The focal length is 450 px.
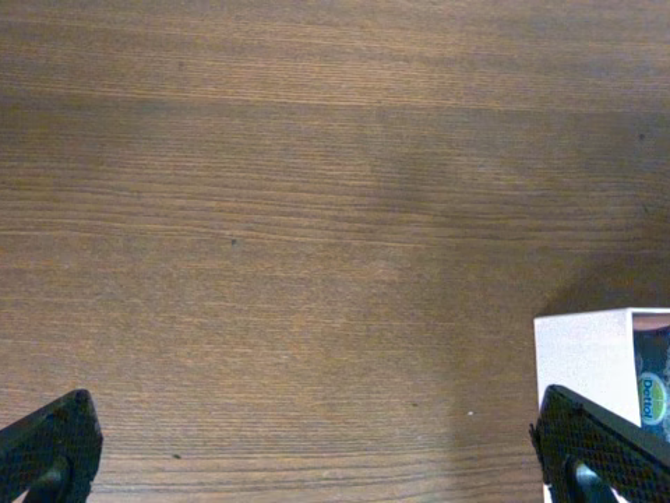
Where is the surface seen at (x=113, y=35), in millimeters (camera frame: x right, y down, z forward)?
(-171, -166, 342)

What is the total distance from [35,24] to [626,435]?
43.8cm

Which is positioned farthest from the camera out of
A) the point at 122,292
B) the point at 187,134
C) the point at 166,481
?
the point at 187,134

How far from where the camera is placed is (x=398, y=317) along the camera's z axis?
305 mm

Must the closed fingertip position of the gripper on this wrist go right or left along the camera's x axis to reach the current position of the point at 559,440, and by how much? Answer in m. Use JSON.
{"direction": "right", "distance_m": 0.047}

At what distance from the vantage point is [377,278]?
31.0cm

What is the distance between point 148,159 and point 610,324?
0.305m

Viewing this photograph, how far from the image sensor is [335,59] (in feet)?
1.133

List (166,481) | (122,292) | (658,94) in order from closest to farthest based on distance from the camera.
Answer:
(166,481) < (122,292) < (658,94)

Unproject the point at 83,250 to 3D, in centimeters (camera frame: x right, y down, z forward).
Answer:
(-17.4, 0.0, 30.6)

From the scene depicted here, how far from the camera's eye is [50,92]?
12.97 inches

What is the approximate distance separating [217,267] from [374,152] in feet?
0.455

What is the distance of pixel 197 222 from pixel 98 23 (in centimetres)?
18.3

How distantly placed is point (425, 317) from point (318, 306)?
7.2 cm

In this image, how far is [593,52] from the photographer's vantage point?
0.356 metres

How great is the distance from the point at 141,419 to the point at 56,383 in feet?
0.201

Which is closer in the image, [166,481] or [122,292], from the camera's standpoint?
[166,481]

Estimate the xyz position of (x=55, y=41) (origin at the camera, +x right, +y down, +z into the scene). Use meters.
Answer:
(-0.215, -0.161, 0.339)

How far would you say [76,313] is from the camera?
297 mm

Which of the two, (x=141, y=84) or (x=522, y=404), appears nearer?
(x=522, y=404)

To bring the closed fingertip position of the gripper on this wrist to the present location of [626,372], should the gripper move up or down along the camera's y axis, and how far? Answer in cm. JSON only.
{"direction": "down", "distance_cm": 2.4}

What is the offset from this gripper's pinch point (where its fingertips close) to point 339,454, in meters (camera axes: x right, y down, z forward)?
(0.007, 0.095, 0.191)

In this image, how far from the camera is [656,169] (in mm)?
337

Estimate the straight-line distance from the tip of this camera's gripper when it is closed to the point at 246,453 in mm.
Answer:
217

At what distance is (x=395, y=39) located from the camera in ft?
1.153

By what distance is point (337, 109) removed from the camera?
33.6cm

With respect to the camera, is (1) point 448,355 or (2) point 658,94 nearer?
(1) point 448,355
